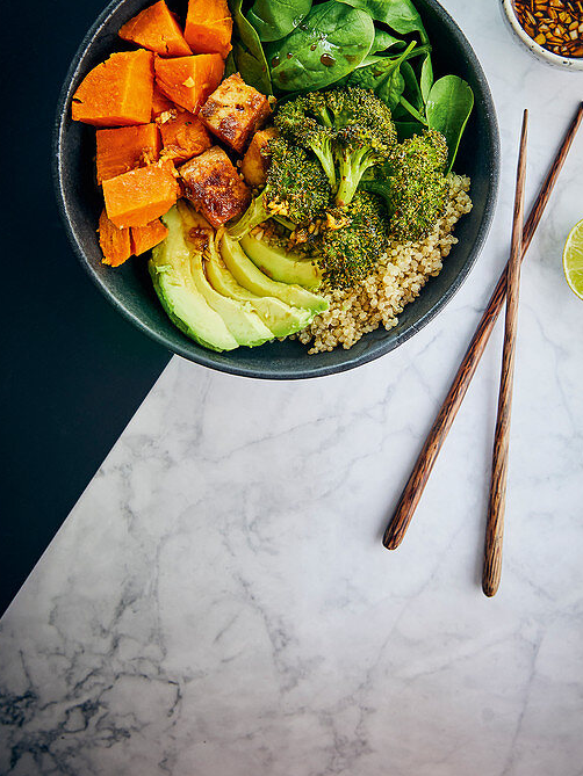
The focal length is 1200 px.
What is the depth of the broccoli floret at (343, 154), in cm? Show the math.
Opposite edges: (280, 107), (351, 199)
Actual size ≈ 4.7 cm
Size in pixels = √((351 - 280)² + (199 - 107)²) = 116 px
Distance from the camera = focal length × actual size / size in pixels = 1200 × 4.7 / 116 = 48.6 cm
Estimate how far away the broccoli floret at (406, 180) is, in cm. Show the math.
Opposite edges: (406, 138), (406, 242)
Actual size ≈ 4.2 cm
Size in pixels = 242 - 138 = 104 px
Distance from the camera = focal length × actual size / size in pixels = 1200 × 4.2 / 104 = 48.5 cm
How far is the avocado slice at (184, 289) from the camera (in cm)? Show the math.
Opposite edges: (167, 212), (229, 350)
Actual size ≈ 6.1 cm
Size in pixels = √((229 - 167)² + (350 - 212)²) = 151 px
Distance from the camera = focal length × actual size / size in pixels = 1200 × 6.1 / 151 = 48.5 cm
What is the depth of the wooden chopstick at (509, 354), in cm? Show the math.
Opposite edges: (527, 117), (487, 597)
Actual size ≈ 21.8 cm
Size in pixels = √((527 - 487)² + (597 - 117)²) = 482 px
Distance from the camera = focal length × actual size / size in pixels = 1200 × 21.8 / 482 = 54.3 cm
